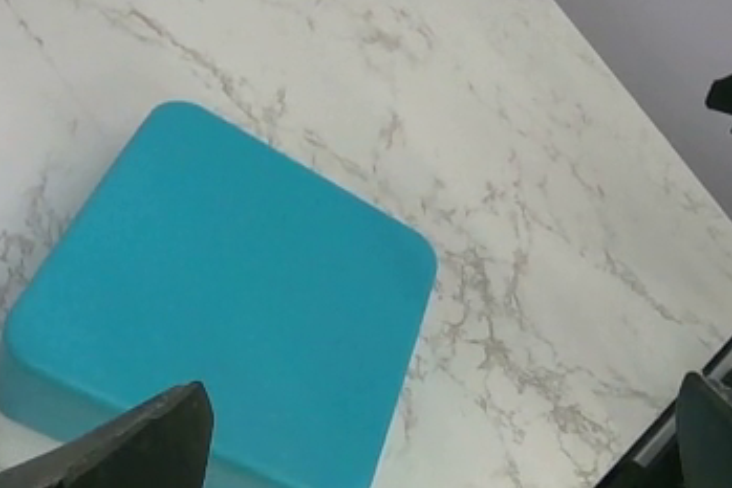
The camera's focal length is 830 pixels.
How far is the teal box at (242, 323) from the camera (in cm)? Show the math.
Physical size ≈ 18.1 cm
Edges: (58, 242), (400, 393)
Apparent size = √((400 - 58)² + (393 - 242)²) = 374 px
Distance from the camera = focal length × physical size / apparent size = 830 × 18.1 / 374 = 40.2 cm
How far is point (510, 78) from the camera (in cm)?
73.9
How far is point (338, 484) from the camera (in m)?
0.393
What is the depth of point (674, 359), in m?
0.673
